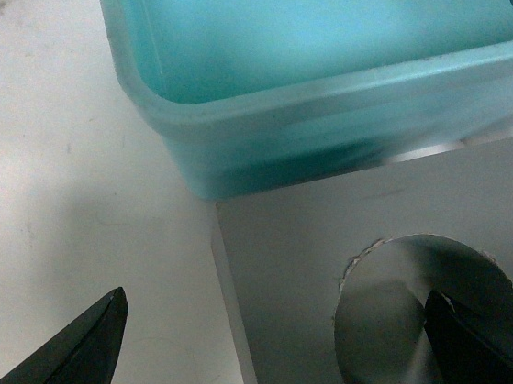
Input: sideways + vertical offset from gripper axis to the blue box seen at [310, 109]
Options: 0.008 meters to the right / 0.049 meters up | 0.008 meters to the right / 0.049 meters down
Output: 0.008 meters to the right / 0.049 meters up
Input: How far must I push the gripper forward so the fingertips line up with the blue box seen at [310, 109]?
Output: 0.007 meters.
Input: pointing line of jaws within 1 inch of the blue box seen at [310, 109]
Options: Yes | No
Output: No
